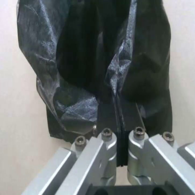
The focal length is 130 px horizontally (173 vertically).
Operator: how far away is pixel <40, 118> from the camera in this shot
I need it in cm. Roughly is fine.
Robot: 48 cm.
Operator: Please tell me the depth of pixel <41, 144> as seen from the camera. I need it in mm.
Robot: 480 mm.
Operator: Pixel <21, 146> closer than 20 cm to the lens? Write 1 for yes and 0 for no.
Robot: 0
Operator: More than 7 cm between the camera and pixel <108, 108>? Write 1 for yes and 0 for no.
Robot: 1
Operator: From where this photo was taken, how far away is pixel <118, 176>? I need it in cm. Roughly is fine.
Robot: 38 cm.
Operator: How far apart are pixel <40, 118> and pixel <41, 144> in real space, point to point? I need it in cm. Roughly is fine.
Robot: 7 cm.
